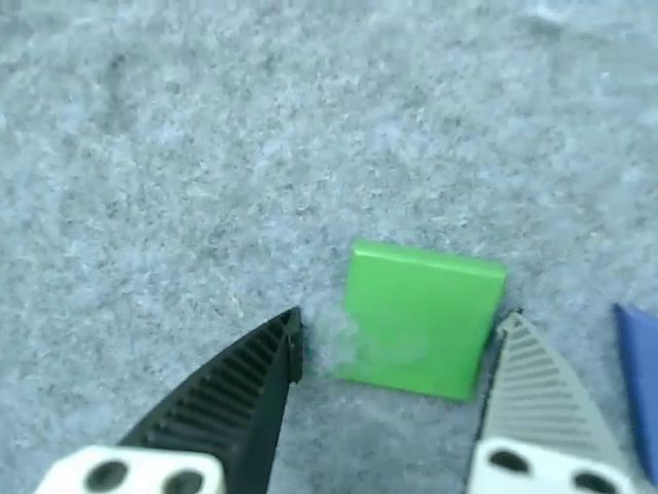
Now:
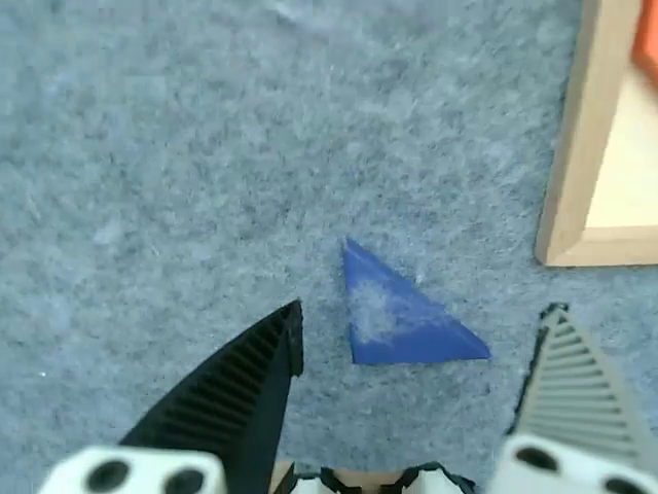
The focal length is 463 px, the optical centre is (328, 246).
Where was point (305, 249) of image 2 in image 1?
[562, 323]
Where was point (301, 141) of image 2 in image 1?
[562, 176]
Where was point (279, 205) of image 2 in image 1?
[527, 265]
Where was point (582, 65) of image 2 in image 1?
out of view
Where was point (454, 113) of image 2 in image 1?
out of view
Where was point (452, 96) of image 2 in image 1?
out of view
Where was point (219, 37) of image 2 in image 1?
[456, 60]
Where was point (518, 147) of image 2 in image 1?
out of view
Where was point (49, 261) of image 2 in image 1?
hidden
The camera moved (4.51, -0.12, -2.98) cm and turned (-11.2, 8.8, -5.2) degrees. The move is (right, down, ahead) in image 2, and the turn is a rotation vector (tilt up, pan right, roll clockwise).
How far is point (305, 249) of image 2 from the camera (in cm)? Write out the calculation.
Match in image 1: (562, 323)
Lens distortion: small
Corrected for the turn = (562, 323) rotated by (11.2, -8.8, 5.2) degrees = (472, 246)
Shift in x = 472 - 305 = 167 px
Pixels from centre = 472 - 328 = 144 px
Depth = (focal length · move right - pixels from centre · move ahead) / shift = (463 · 4.51 - 144 · (-2.98)) / 167 = (2088.13 - (-429.12)) / 167 = 2517.25 / 167 = 15.1 cm
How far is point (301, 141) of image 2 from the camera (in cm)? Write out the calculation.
Match in image 1: (562, 176)
Lens distortion: small
Corrected for the turn = (562, 176) rotated by (11.2, -8.8, 5.2) degrees = (496, 106)
Shift in x = 496 - 301 = 195 px
Pixels from centre = 496 - 328 = 168 px
Depth = (focal length · move right - pixels from centre · move ahead) / shift = (463 · 4.51 - 168 · (-2.98)) / 195 = (2088.13 - (-500.64)) / 195 = 2588.77 / 195 = 13.3 cm
